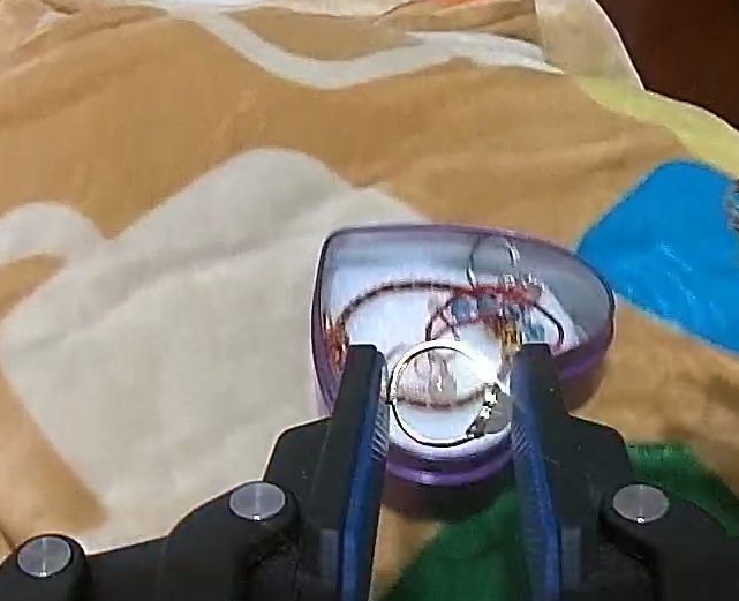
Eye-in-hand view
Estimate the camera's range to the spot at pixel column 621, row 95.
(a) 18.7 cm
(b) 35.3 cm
(b)
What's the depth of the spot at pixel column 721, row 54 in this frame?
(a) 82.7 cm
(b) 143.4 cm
(b)
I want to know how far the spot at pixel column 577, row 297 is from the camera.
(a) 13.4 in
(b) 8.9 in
(b)
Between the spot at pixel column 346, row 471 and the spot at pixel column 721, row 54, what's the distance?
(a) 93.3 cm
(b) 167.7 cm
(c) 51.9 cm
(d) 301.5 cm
(b)
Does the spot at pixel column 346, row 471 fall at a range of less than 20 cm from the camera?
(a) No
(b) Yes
(b)
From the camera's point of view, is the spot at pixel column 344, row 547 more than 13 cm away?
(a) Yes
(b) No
(b)
